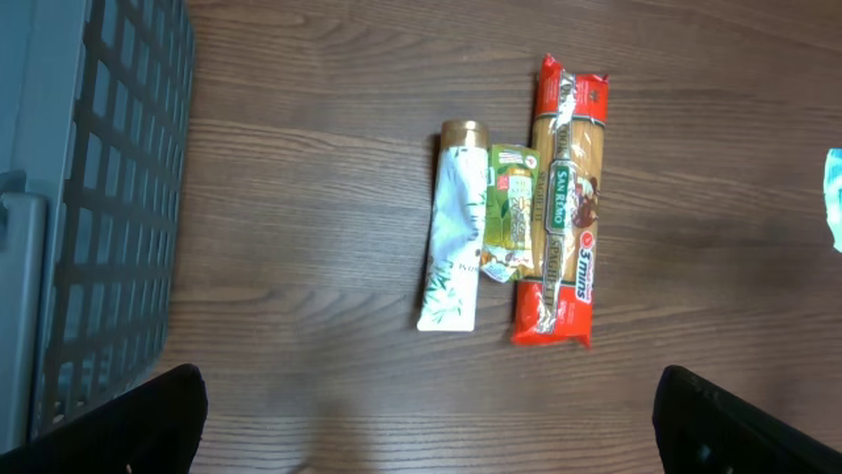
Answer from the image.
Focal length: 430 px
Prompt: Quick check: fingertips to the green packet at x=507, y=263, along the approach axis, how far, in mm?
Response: 302 mm

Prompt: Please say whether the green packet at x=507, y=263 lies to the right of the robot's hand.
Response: yes

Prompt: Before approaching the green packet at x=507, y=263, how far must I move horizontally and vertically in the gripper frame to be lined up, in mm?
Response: 84 mm to the right / 139 mm down

